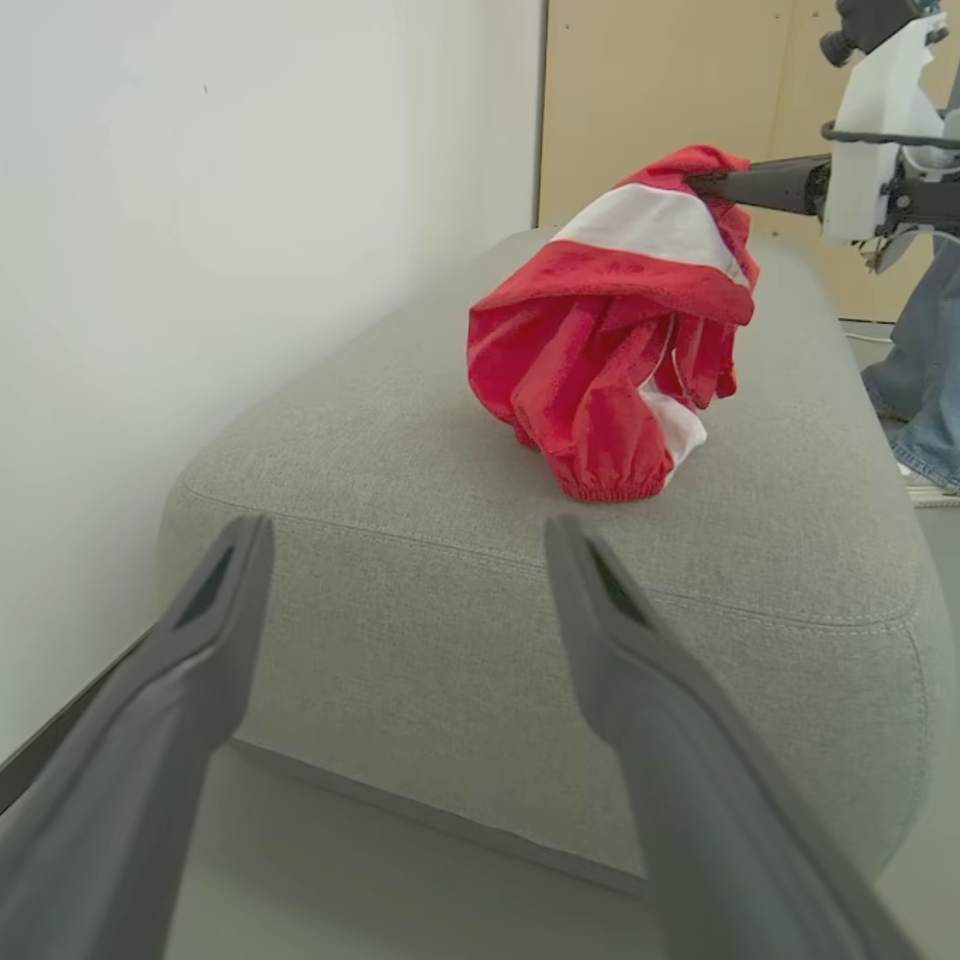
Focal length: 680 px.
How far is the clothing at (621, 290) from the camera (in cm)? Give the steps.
True span ≈ 15.5 cm
Endpoints: (565, 227), (714, 397)
Span in pixels = sqrt((714 - 565)^2 + (397 - 227)^2) = 226 px
Distance = focal length * true span / span in pixels = 680 * 15.5 / 226 = 46.6 cm
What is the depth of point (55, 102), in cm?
59.7
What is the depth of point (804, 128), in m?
1.585
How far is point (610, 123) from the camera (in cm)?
168.6
